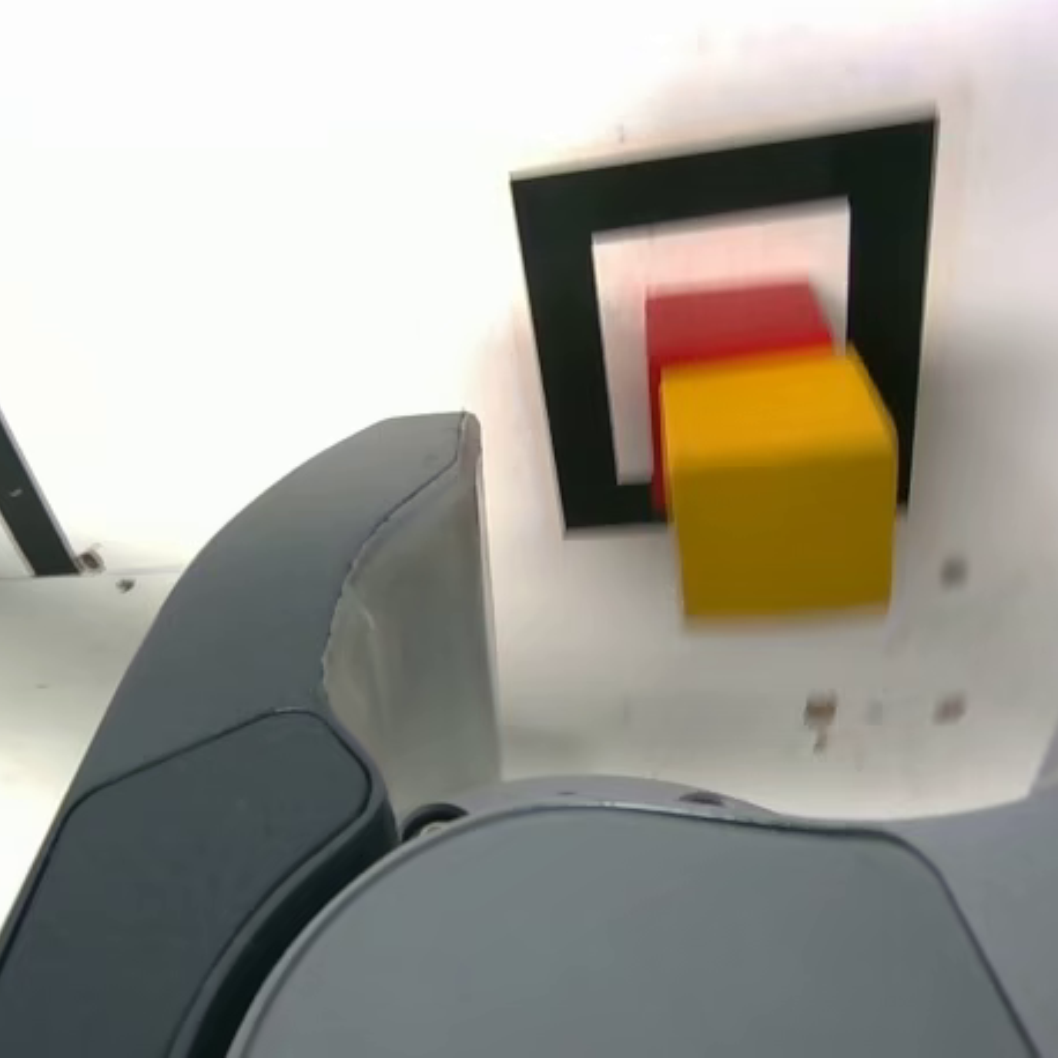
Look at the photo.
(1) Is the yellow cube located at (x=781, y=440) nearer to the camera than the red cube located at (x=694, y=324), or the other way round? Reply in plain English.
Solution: Weighing the red cube located at (x=694, y=324) against the yellow cube located at (x=781, y=440) for camera distance, the nearer is the yellow cube.
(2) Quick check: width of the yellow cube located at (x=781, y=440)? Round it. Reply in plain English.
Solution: The true width of the yellow cube located at (x=781, y=440) is 4 centimetres.
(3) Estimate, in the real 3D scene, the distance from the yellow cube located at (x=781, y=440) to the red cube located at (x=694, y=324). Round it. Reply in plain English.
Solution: The vector from the yellow cube located at (x=781, y=440) to the red cube located at (x=694, y=324) has a length of 5 centimetres.
